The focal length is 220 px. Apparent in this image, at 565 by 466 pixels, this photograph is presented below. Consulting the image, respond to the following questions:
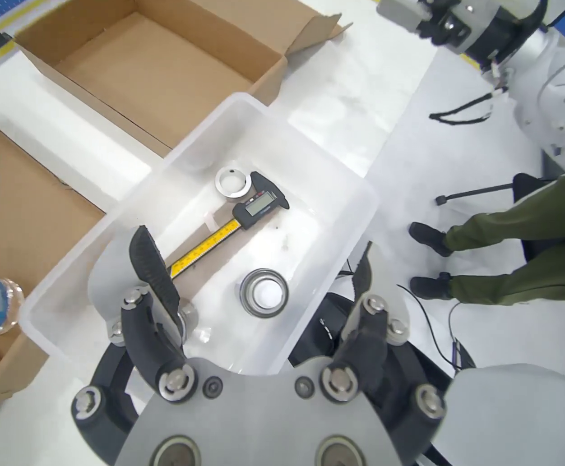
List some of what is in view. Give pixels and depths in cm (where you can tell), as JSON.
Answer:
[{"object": "clear bin", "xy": [246, 99]}, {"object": "caliper", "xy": [228, 228], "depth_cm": 27.8}, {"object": "metal ring", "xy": [261, 294]}]

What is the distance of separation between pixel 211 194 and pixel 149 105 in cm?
17.3

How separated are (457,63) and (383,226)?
1.856 m

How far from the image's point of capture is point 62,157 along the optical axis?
10.21 inches

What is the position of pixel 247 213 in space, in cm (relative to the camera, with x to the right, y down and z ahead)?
(-4.6, -2.6, 28.4)

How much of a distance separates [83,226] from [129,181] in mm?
80

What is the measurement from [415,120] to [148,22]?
1686mm

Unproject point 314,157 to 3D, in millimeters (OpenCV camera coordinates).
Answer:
(36, -85, 247)

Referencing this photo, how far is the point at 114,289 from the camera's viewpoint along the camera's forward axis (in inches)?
3.32

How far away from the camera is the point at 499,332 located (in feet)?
3.924

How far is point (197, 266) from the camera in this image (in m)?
0.267

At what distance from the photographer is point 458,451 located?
27.1cm

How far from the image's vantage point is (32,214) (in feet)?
0.761

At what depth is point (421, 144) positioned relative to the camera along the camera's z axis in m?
1.462

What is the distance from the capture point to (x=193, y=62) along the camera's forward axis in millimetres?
342

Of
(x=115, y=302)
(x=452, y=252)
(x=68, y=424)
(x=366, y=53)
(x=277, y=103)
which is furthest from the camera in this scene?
(x=452, y=252)

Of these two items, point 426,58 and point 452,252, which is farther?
point 452,252

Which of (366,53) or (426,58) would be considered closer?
(366,53)
